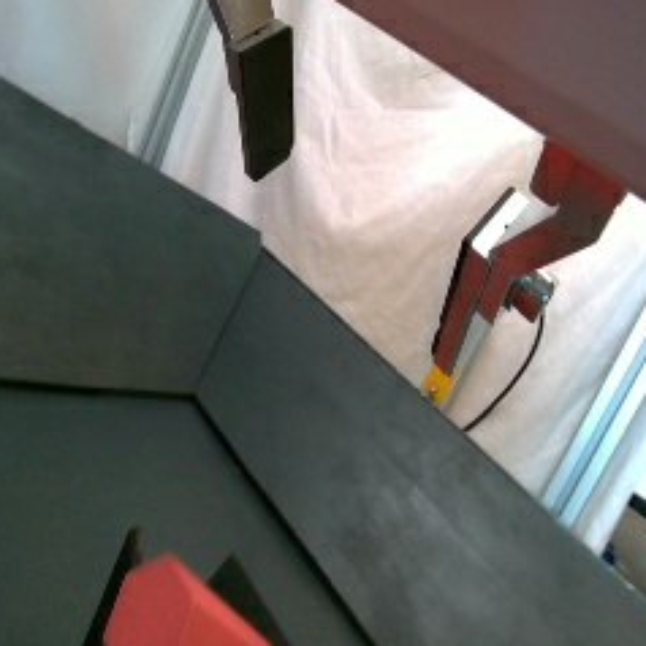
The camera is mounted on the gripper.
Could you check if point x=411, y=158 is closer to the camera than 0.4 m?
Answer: No
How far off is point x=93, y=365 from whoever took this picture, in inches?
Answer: Maybe 16.4 in.
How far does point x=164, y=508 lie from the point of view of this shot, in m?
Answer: It's about 0.362 m away.
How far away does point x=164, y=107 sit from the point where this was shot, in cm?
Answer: 95.4 cm.
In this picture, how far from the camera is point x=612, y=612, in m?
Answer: The camera is 0.385 m from point x=612, y=612.
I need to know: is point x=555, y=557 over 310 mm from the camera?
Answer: Yes
